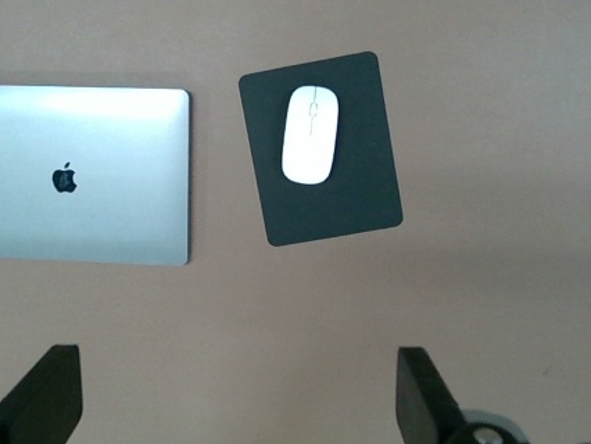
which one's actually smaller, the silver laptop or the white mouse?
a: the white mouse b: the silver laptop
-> a
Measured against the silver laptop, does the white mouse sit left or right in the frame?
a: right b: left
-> a
